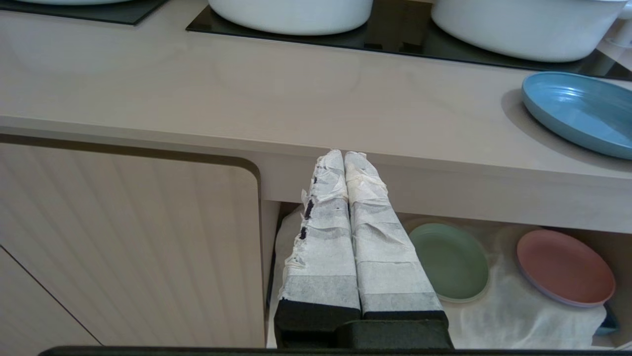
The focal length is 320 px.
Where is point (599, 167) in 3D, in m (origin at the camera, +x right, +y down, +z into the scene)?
(0.329, -0.014, 0.377)

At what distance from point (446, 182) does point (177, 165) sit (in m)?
0.315

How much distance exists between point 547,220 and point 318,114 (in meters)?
0.341

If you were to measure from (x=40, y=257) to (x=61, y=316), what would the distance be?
0.828 ft

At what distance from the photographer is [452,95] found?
473 millimetres

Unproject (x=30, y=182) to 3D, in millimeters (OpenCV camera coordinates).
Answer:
(-365, 3, 405)

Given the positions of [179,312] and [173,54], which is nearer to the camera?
[173,54]

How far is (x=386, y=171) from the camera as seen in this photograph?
371mm

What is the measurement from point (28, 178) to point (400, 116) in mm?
474

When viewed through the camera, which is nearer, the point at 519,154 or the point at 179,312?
the point at 519,154

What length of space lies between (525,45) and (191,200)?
609 millimetres

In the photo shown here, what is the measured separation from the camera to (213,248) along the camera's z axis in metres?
0.478

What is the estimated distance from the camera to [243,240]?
459mm

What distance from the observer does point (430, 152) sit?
36.3 cm

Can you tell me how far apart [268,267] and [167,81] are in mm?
362

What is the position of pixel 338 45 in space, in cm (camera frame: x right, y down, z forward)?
(3.6, -23.3, 55.7)

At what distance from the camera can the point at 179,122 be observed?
0.355m

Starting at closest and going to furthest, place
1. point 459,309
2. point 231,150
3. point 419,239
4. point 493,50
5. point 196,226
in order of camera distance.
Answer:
point 231,150, point 196,226, point 493,50, point 459,309, point 419,239

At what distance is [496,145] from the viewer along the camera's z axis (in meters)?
0.389

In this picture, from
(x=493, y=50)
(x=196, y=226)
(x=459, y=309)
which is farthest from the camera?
(x=459, y=309)

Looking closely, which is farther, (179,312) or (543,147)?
(179,312)

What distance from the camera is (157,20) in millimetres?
565

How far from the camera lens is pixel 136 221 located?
0.445 m
